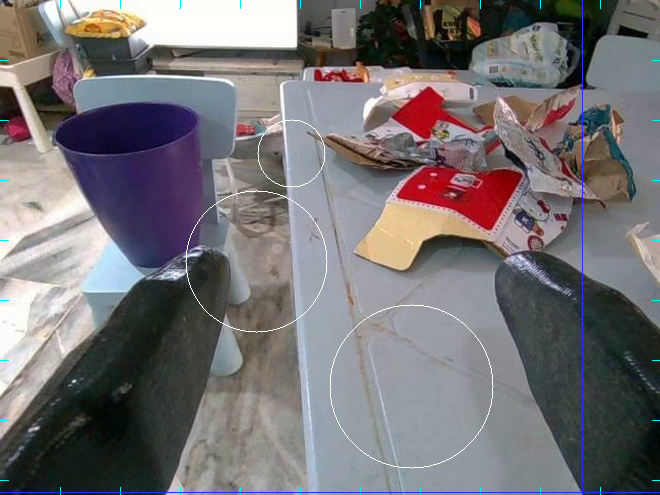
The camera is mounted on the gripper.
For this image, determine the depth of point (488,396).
18.8 centimeters
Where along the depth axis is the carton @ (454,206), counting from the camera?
27.7 centimeters
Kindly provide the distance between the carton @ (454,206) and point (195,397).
22.8 centimeters
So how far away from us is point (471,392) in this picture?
19.0 centimeters
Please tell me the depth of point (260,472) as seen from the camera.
87.7 centimeters
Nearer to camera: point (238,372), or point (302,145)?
point (302,145)
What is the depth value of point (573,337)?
7.3 centimeters
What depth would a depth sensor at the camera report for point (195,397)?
8.5 centimeters
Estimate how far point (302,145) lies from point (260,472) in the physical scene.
75.4 centimeters
